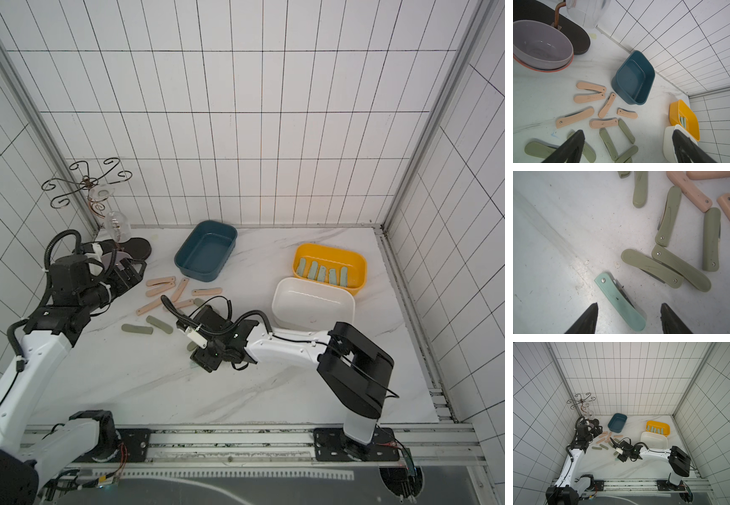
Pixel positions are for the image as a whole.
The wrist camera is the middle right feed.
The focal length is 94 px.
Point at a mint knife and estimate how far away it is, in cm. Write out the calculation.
Pixel: (619, 301)
Opposite edges: (599, 274), (642, 329)
Size in pixels = √((642 − 599)² + (329 − 274)²) = 70 px
Physical size ≈ 10.0 cm
Depth = focal length × physical size ÷ size in pixels = 94 × 10.0 ÷ 70 = 13.4 cm
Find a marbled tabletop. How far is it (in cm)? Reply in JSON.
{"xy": [549, 236], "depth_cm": 15.8}
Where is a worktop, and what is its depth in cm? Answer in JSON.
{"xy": [556, 243], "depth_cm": 15.6}
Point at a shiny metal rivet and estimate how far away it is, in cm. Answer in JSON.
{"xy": [603, 280], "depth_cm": 14.2}
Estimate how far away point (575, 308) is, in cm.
14.3
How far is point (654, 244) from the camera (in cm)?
15.7
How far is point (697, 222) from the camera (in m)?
0.162
